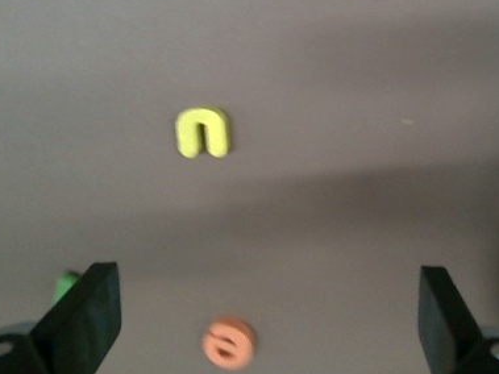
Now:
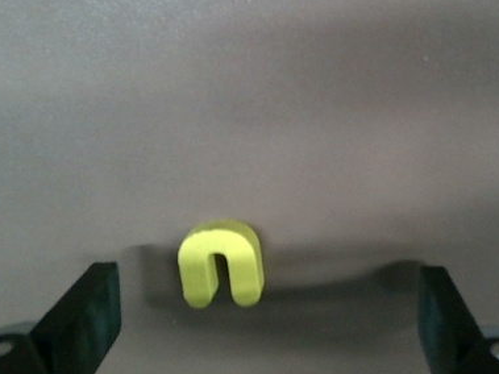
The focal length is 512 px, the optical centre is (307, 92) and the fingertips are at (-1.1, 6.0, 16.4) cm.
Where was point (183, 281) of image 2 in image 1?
[178, 139]
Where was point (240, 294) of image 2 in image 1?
[214, 149]
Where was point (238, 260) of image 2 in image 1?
[214, 128]
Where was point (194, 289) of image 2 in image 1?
[185, 144]
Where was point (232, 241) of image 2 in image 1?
[210, 116]
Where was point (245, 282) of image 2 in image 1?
[218, 142]
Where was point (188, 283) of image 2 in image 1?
[181, 141]
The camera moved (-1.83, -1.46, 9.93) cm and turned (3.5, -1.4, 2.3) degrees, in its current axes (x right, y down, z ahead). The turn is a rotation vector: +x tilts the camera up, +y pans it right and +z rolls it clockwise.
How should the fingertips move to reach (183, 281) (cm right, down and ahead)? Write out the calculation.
In image 1: (178, 139)
Lens distortion: small
Corrected for the turn = (178, 139) rotated by (-3.5, 1.4, -2.3) degrees = (193, 175)
Parallax in y = 175 - 281 = -106 px
Pixels from centre = 175 - 92 = 83 px
Depth = (focal length * move down - pixels from centre * move ahead) / parallax = (512 * (-1.46) - 83 * 9.93) / (-106) = (-747.52 - 824.19) / (-106) = -1571.71 / (-106) = 14.8 cm
Right of the camera = (x - centre x) * depth / focal length = (183 - 307) * 14.8 / 512 = -3.6 cm
Down from the camera = (y - centre y) * depth / focal length = (281 - 92) * 14.8 / 512 = 5.5 cm
Offset = (right, down, depth) - fingertips = (-3.6, 5.5, 14.8) - (-1.1, 6.0, 16.4) = (-2.5, -0.5, -1.6) cm
Between the fingers? maybe
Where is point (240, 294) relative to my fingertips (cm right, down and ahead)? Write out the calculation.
In image 1: (214, 149)
Lens distortion: small
Corrected for the turn = (214, 149) rotated by (-3.5, 1.4, -2.3) degrees = (229, 184)
Parallax in y = 184 - 294 = -110 px
Pixels from centre = 184 - 92 = 92 px
Depth = (focal length * move down - pixels from centre * move ahead) / parallax = (512 * (-1.46) - 92 * 9.93) / (-110) = (-747.52 - 913.56) / (-110) = -1661.08 / (-110) = 15.1 cm
Right of the camera = (x - centre x) * depth / focal length = (240 - 307) * 15.1 / 512 = -2.0 cm
Down from the camera = (y - centre y) * depth / focal length = (294 - 92) * 15.1 / 512 = 6.0 cm
Offset = (right, down, depth) - fingertips = (-2.0, 6.0, 15.1) - (-1.1, 6.0, 16.4) = (-0.9, 0.0, -1.3) cm
Between the fingers? yes
